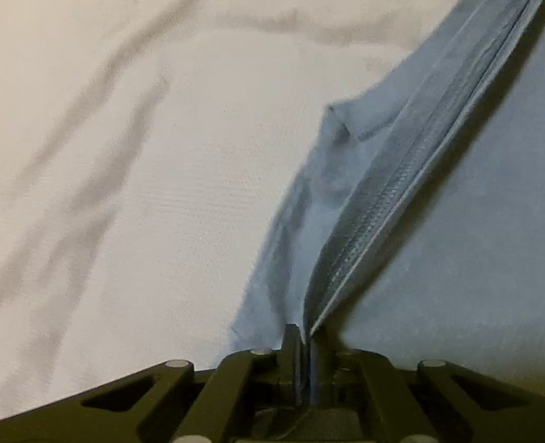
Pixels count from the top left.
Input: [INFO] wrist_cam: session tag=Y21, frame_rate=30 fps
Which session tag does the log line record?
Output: The session tag is Y21.
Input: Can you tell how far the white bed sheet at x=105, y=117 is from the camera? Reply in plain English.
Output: In this image, the depth of the white bed sheet at x=105, y=117 is roughly 241 millimetres.
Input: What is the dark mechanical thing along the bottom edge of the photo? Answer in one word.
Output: Gripper
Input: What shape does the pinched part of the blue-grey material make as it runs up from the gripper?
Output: It forms a long, narrow ridge that slants up toward the upper right.
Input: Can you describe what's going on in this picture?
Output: A dark gripper at the bottom of the view is pinching a piece of blue-grey fabric, pulling it into a fold with a visible stitched seam. The fabric lies over a wrinkled, off-white cloth that fills the left side.
